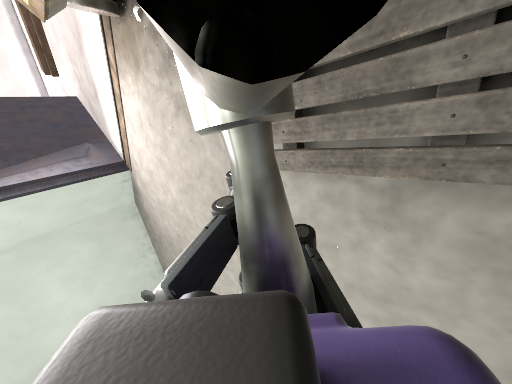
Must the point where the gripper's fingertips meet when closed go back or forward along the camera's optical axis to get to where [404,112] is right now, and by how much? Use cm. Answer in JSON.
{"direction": "forward", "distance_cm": 19.3}

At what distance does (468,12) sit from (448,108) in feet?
0.41

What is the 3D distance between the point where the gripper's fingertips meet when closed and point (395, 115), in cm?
36.0

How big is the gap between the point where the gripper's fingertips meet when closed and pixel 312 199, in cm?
50.2

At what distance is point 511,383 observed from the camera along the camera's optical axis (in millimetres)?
442

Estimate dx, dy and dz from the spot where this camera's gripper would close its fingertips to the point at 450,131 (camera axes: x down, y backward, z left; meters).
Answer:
(-0.110, -0.164, -0.318)

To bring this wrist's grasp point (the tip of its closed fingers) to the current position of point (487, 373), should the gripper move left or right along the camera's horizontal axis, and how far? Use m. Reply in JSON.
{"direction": "right", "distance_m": 0.029}

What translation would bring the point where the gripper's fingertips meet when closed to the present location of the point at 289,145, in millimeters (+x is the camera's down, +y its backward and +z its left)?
(-146, -404, -92)

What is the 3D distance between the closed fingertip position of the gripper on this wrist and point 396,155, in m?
0.36

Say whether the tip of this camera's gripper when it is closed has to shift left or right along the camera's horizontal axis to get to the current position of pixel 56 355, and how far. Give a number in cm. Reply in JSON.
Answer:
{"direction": "left", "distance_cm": 3.0}

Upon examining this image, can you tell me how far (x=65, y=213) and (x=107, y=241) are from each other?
502 mm

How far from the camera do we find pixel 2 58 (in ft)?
13.78

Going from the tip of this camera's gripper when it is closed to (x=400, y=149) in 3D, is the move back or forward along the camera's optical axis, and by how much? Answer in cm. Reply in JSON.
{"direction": "forward", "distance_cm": 21.6}

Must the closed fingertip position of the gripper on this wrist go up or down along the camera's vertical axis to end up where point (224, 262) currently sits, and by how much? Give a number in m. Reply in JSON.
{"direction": "down", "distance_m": 0.021}

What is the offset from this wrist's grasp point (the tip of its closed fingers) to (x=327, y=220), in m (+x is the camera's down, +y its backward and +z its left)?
(0.082, -0.459, -0.224)

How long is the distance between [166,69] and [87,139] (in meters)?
1.53

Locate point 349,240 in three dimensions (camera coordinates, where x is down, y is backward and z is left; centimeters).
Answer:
(15.0, -58.7, -28.8)

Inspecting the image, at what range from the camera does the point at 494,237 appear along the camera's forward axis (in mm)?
377

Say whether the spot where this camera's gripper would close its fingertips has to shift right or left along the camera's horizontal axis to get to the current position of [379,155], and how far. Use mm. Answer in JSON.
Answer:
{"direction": "right", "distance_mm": 251}

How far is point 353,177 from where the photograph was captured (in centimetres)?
51.4
